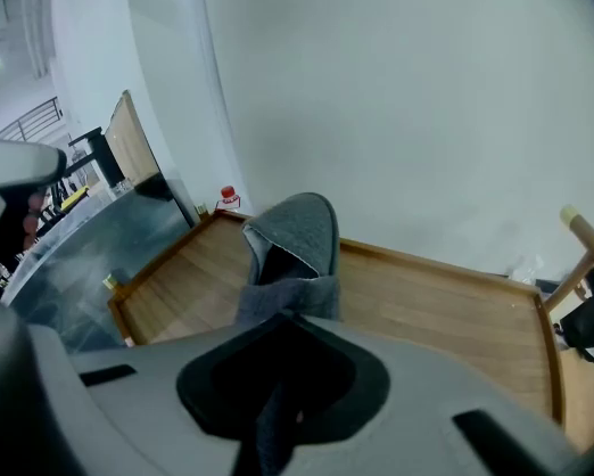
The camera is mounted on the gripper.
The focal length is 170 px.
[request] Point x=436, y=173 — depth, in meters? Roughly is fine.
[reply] ~0.27 m
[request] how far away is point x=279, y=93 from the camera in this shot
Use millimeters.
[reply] ~280 mm
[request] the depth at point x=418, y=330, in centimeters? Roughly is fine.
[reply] ~17 cm
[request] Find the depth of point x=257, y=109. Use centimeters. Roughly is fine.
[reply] ~32 cm
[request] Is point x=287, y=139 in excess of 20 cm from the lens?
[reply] yes
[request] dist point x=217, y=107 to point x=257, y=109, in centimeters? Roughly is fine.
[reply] ~11 cm
